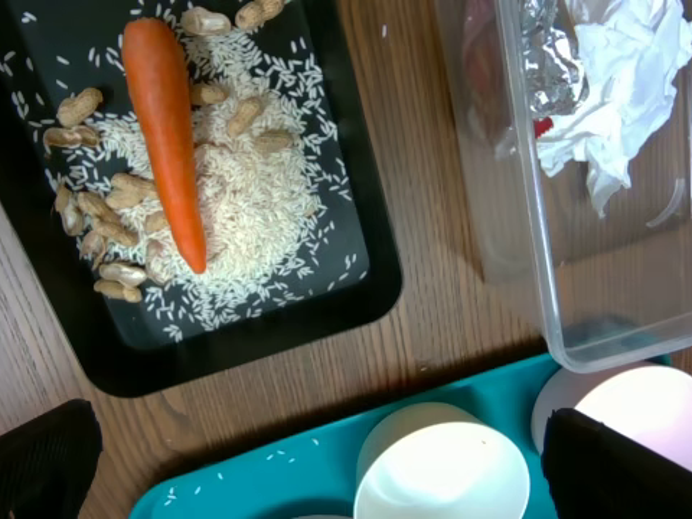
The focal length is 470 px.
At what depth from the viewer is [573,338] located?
9.77 inches

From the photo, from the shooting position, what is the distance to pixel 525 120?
0.665ft

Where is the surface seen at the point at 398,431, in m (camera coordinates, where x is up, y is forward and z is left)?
(-0.110, 0.301, -0.033)

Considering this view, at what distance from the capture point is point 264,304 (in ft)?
0.981

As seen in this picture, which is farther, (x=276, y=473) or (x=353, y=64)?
(x=276, y=473)

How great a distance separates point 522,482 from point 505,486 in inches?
0.56

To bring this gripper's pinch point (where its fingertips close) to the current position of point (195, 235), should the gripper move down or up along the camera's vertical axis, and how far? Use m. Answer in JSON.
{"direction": "up", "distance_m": 0.047}

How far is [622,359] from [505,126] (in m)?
0.132

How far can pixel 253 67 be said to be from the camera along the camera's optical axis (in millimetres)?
260

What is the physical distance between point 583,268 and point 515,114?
181mm

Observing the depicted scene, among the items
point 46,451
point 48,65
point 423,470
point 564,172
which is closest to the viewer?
point 46,451

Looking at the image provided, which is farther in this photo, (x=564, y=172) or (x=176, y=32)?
(x=564, y=172)

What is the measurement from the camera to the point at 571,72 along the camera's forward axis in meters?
0.250

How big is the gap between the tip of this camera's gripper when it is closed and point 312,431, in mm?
244

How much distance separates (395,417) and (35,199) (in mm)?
257

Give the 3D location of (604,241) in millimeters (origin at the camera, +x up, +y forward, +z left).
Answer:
(13, 336, -181)

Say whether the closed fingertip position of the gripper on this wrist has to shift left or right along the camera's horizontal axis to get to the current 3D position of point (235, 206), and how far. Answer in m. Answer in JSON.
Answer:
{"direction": "left", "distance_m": 0.059}

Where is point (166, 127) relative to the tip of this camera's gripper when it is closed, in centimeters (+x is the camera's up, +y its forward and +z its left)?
(10.1, 14.0, 8.6)

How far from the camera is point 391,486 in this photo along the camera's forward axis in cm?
34.4

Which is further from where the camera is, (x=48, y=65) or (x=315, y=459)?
(x=315, y=459)

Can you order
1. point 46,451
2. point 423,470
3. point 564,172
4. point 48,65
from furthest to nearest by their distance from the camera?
1. point 423,470
2. point 564,172
3. point 48,65
4. point 46,451

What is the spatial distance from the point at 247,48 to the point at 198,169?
2.85 inches

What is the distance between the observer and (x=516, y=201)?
9.08 inches

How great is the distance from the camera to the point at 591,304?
34.9 centimetres

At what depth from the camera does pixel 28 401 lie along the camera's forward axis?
0.289m

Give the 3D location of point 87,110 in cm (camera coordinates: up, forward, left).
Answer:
(8.0, 24.3, 13.9)
